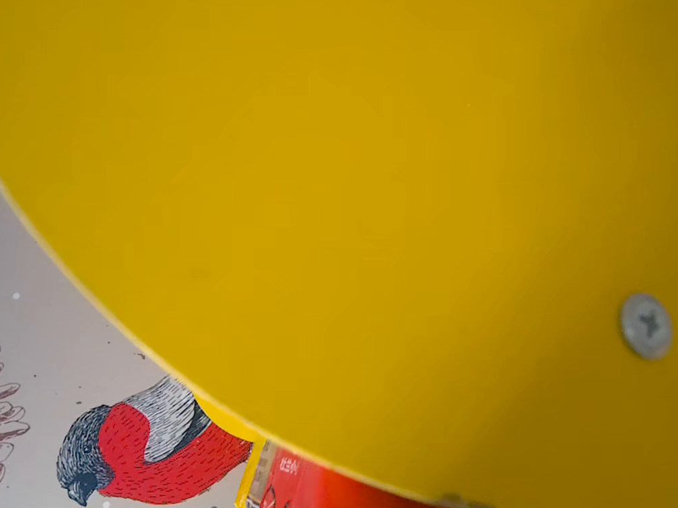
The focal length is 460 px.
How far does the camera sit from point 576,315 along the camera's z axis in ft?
0.210

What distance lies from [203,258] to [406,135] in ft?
0.102

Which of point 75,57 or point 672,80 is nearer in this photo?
point 75,57

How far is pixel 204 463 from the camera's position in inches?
25.53

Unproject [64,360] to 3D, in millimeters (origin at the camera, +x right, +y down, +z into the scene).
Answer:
(-379, 142, 666)

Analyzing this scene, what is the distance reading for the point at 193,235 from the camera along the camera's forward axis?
0.184 ft

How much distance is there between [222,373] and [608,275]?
0.057 metres

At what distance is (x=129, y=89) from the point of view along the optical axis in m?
0.060

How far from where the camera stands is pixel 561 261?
0.065 meters

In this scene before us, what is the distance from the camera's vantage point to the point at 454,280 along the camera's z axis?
0.198 feet

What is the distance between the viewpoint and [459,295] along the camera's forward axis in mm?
60

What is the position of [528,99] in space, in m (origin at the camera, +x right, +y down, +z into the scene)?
(0.030, -0.022, 0.071)

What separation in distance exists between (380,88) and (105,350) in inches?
28.42

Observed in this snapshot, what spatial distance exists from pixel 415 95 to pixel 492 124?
0.041ft

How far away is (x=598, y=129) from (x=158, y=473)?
27.37 inches

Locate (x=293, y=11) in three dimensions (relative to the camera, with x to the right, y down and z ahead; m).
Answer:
(-0.006, -0.030, 0.066)

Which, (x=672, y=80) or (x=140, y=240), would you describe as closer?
(x=140, y=240)

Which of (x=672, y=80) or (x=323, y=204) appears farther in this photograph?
(x=672, y=80)

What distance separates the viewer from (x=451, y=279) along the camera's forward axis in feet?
0.198

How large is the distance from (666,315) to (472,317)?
0.035 meters

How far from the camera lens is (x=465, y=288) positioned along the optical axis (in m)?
0.061
